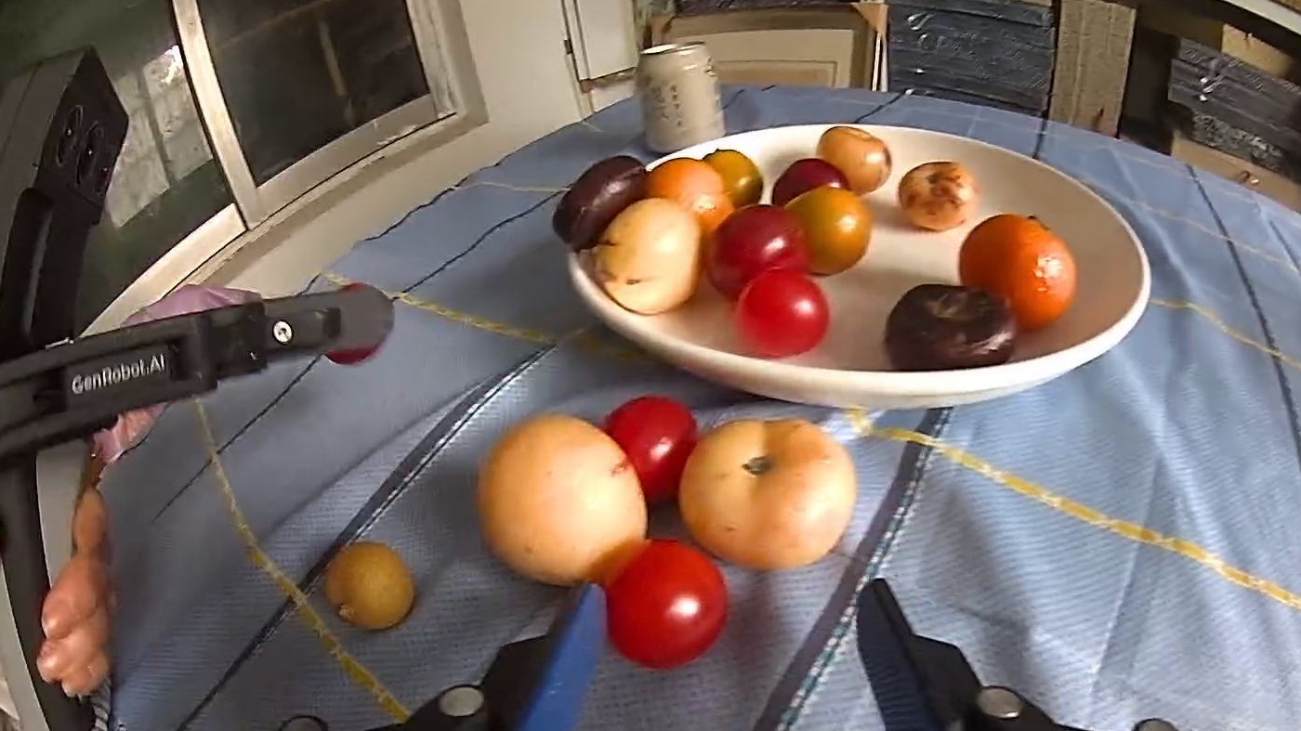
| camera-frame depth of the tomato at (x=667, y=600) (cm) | 12.1 |
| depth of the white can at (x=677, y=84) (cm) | 36.7 |
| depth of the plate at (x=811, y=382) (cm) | 15.0 |
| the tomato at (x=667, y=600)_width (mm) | 30 |
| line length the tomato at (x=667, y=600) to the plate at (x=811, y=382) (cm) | 6.9 |
